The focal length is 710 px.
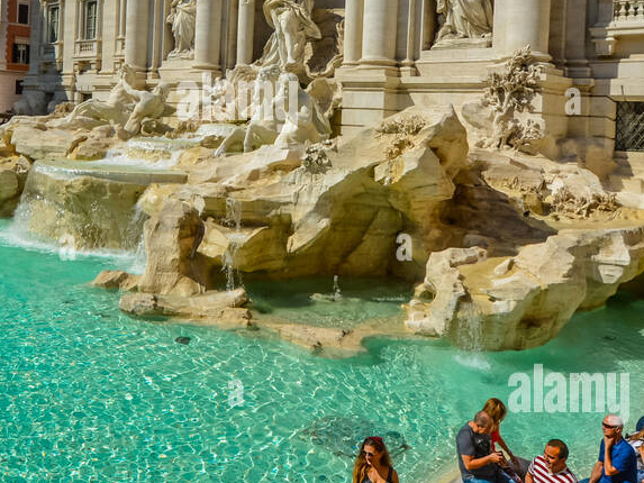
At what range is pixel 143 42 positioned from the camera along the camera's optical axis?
2398cm

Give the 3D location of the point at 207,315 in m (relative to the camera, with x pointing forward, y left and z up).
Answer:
(9.60, 1.57, -0.96)

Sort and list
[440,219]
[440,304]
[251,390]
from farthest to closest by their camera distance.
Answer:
[440,219]
[440,304]
[251,390]

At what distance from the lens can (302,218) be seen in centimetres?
1134

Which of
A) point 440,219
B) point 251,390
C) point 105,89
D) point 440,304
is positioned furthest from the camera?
point 105,89

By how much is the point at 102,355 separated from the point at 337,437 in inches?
116

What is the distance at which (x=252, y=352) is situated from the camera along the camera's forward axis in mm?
8564

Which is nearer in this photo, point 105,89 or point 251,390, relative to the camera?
point 251,390

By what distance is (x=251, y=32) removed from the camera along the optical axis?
69.2 feet

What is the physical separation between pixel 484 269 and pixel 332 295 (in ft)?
8.29

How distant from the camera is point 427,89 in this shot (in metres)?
16.9

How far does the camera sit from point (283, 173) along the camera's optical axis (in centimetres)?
1231

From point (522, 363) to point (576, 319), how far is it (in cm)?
213

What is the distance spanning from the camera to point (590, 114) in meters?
15.7

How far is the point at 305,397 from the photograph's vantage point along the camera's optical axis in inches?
293

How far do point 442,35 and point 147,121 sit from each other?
7.83 metres

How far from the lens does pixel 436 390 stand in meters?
7.99

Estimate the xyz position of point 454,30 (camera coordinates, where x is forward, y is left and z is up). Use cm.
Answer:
(1687, -311, 505)

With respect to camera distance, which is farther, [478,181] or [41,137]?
[41,137]

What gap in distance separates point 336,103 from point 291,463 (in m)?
13.1

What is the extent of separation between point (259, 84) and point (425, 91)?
400 cm

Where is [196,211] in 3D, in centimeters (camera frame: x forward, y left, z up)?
(1112, 202, 49)

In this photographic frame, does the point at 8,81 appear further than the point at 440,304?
Yes
